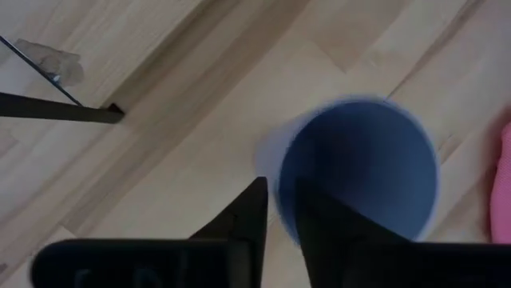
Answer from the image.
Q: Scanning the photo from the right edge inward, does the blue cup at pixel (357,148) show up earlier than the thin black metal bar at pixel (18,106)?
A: yes
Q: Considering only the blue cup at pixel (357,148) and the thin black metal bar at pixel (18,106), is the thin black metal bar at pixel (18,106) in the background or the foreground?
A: the foreground
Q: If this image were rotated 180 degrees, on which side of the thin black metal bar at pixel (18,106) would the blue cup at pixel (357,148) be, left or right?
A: left
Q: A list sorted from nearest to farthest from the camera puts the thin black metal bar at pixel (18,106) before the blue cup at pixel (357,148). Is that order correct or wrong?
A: correct
